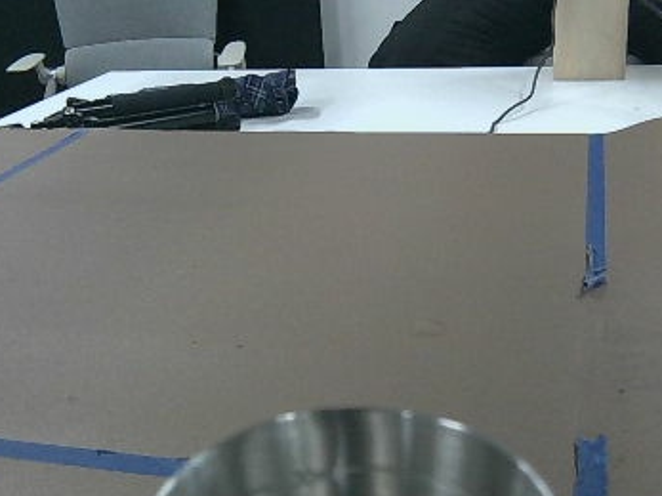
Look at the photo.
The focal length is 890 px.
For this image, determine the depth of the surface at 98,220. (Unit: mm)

Around 535 mm.

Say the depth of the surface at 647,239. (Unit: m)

Around 0.449 m.

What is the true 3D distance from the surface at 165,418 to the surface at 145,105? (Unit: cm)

Around 73.7 cm.

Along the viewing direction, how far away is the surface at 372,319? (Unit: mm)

Around 392 mm.

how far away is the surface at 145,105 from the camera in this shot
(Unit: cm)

Around 101.8 cm.

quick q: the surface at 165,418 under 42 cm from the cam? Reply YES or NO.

YES.

